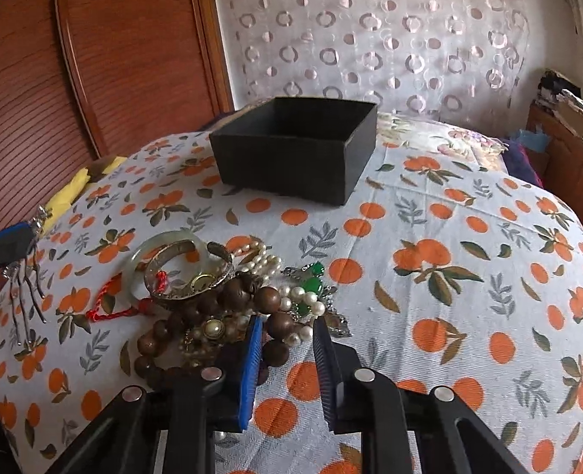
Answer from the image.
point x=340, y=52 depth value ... 1.60 metres
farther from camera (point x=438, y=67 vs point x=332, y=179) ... point x=438, y=67
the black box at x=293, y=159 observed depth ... 0.20 metres
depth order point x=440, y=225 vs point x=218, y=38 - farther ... point x=218, y=38
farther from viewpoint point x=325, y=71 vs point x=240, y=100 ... point x=240, y=100
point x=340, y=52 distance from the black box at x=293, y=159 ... 1.97 metres
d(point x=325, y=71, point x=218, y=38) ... 0.96 metres
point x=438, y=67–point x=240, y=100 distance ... 1.69 metres
